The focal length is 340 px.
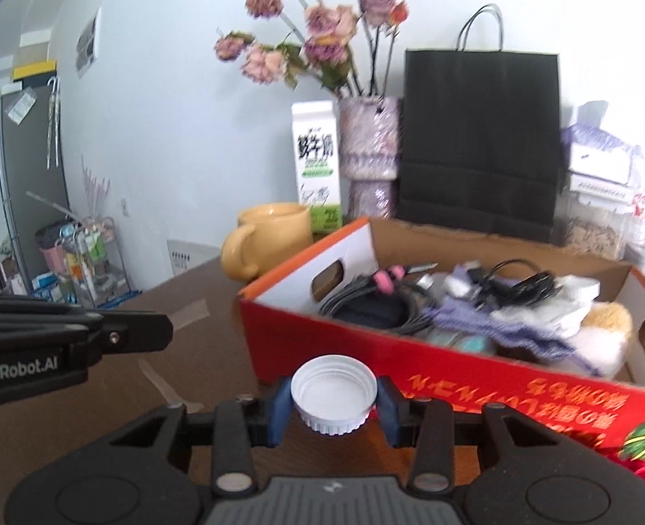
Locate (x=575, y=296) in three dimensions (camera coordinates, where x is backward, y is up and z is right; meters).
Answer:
(-0.189, -0.018, 0.181)

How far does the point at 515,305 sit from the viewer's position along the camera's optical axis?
0.686 feet

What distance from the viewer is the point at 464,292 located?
23.5 centimetres

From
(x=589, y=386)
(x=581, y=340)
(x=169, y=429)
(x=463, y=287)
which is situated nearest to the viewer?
(x=169, y=429)

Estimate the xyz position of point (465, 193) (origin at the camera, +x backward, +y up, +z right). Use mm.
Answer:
(-481, 111, 220)

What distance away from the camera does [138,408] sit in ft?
0.686

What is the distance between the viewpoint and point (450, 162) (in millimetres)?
482

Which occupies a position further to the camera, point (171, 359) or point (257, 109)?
point (257, 109)

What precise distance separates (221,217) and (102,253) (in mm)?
885

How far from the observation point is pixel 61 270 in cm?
164.9

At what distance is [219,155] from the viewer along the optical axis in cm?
92.2

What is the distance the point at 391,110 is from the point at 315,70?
170 millimetres

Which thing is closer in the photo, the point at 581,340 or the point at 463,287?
the point at 581,340

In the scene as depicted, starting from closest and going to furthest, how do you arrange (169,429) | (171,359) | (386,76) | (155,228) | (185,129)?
(169,429), (171,359), (386,76), (185,129), (155,228)

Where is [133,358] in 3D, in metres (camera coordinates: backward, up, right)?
(-0.271, -0.084, -0.180)

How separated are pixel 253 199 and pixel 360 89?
0.475m

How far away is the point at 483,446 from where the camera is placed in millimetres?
70

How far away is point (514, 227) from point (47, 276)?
254.0 centimetres

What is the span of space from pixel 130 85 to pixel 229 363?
1392 mm

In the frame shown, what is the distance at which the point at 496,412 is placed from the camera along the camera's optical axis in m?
0.076

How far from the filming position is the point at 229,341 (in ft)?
0.961

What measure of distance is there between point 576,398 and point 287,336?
16.8cm
